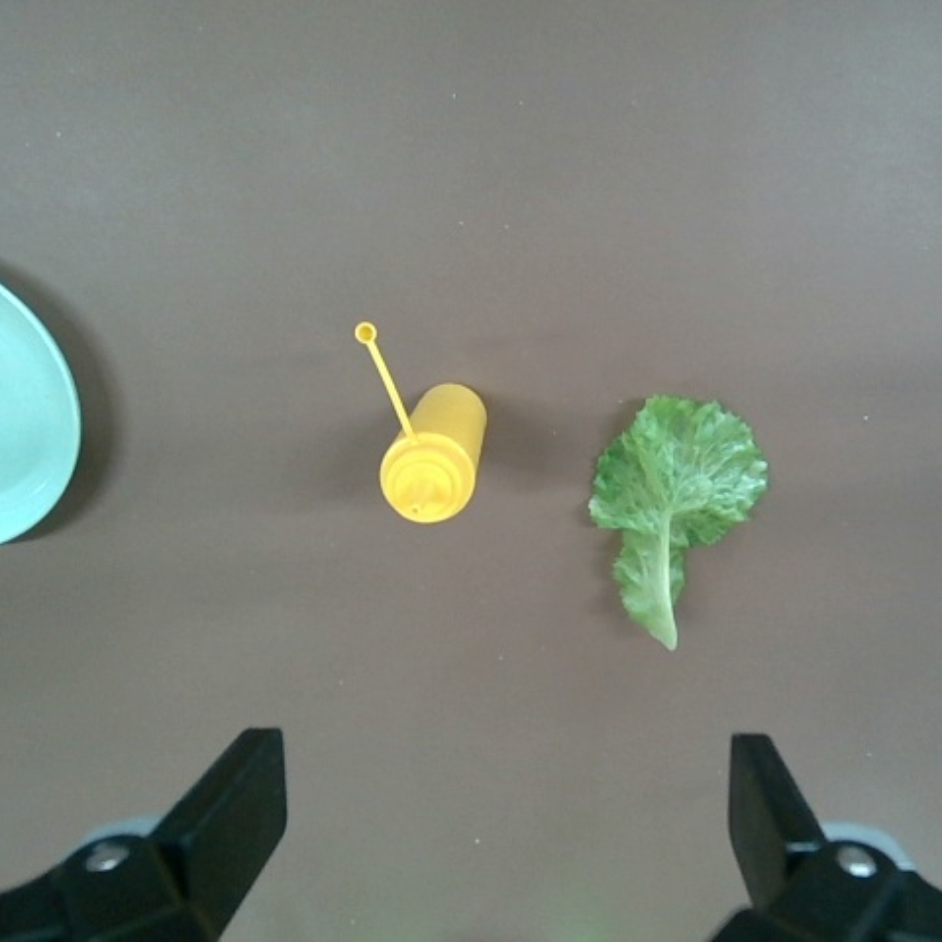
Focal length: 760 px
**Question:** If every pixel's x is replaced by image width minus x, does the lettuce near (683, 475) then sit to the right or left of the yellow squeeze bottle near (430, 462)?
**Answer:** left

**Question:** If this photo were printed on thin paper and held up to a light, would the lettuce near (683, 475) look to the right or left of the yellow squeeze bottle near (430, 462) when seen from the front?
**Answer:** right

